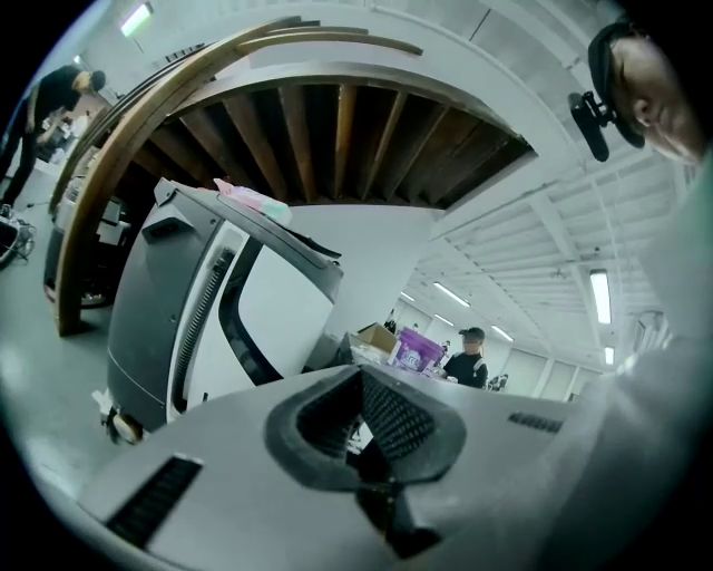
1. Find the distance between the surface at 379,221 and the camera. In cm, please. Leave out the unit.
174.4
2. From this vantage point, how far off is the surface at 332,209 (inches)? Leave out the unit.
65.0
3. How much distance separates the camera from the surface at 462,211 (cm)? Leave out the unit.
154.9
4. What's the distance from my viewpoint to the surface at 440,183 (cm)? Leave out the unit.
141.8
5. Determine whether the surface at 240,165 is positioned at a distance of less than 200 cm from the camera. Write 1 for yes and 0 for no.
1
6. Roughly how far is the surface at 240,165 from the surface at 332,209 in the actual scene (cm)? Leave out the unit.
94.1
